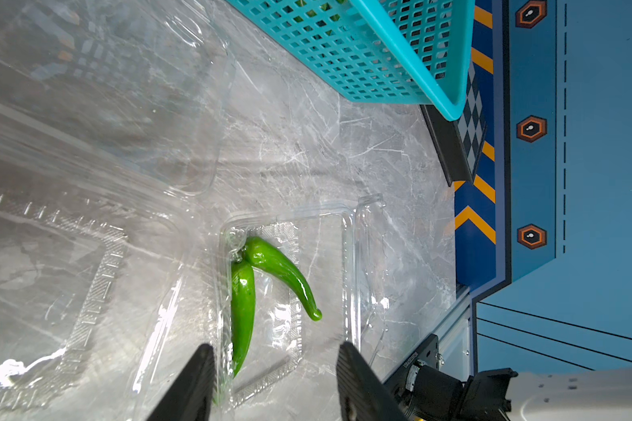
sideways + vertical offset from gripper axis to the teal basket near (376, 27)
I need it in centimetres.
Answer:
Right by 5.7 cm and up by 10.3 cm
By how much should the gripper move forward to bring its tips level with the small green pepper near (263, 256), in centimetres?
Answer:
Around 11.9 cm
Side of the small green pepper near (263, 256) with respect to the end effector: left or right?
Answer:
Left
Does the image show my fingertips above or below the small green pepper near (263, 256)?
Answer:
Below
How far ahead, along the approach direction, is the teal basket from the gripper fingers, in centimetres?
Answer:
Around 12.2 cm
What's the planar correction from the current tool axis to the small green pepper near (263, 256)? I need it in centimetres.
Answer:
Left by 1.3 cm and down by 4.8 cm
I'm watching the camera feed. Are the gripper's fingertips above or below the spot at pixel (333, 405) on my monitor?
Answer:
Above
